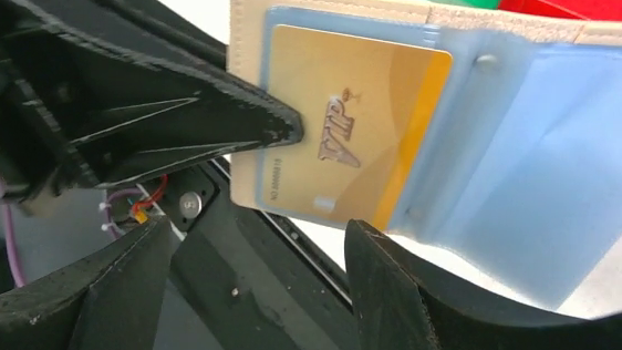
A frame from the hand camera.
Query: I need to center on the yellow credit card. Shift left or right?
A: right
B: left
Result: A
